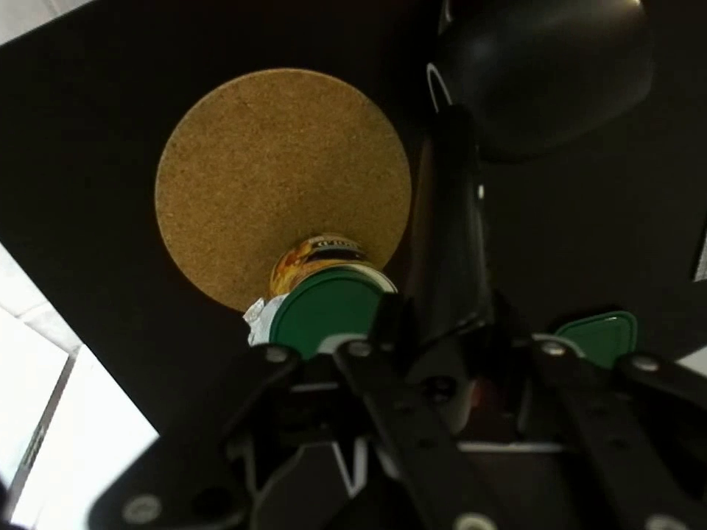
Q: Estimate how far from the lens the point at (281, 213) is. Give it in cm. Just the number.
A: 38.1
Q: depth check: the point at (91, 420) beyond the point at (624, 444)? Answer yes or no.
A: Yes.
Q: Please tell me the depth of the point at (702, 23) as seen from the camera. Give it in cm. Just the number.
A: 41.1
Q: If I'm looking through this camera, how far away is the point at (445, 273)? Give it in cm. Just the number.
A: 14.5
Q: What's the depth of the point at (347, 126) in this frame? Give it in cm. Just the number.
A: 36.8
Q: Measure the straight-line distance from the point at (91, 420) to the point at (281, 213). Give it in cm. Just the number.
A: 71.6
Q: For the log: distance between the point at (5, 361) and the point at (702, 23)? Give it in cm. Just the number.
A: 116.9
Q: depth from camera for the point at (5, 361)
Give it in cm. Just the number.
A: 102.0
